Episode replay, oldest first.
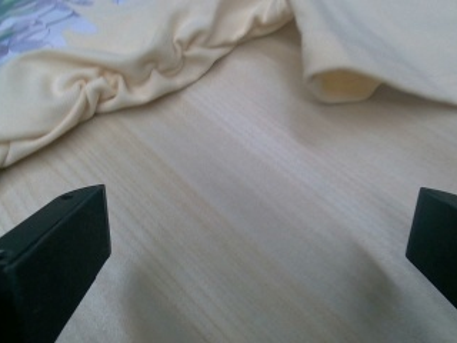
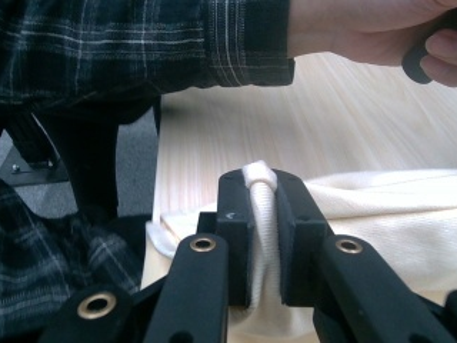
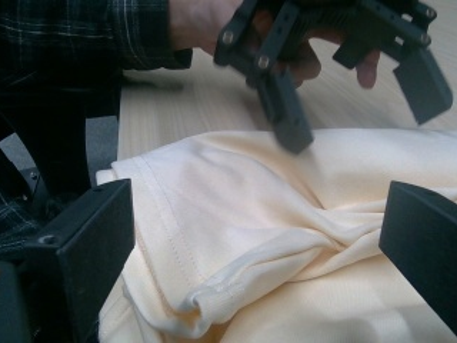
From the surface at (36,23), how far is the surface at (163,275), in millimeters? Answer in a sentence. Measured point to point, the surface at (36,23) and the surface at (163,275) are 282 millimetres apart.
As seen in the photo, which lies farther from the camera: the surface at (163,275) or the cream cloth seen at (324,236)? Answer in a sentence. Between the surface at (163,275) and the cream cloth seen at (324,236), the object deeper in the scene is the cream cloth seen at (324,236).
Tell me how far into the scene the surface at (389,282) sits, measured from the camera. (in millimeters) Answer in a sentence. In camera coordinates, the surface at (389,282) has a depth of 146 millimetres.
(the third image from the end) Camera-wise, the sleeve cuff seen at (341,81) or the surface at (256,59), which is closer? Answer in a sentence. Looking at the sleeve cuff seen at (341,81) and the surface at (256,59), what sits nearer the lens is the sleeve cuff seen at (341,81).
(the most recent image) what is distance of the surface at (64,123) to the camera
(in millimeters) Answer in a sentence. Measured from the camera, the surface at (64,123) is 396 millimetres away.
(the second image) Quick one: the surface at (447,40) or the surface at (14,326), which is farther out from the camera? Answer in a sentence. Between the surface at (14,326) and the surface at (447,40), the object deeper in the scene is the surface at (14,326).
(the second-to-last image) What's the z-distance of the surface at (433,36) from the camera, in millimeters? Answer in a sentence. From the lens, the surface at (433,36) is about 166 millimetres away.
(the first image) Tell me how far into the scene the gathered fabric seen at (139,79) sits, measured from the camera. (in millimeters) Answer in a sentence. The gathered fabric seen at (139,79) has a depth from the camera of 135 millimetres.
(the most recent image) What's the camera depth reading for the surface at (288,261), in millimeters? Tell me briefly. The scene depth at the surface at (288,261) is 134 millimetres.
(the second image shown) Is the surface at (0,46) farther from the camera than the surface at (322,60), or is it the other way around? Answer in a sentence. Of the surface at (0,46) and the surface at (322,60), the one farther from the camera is the surface at (322,60).
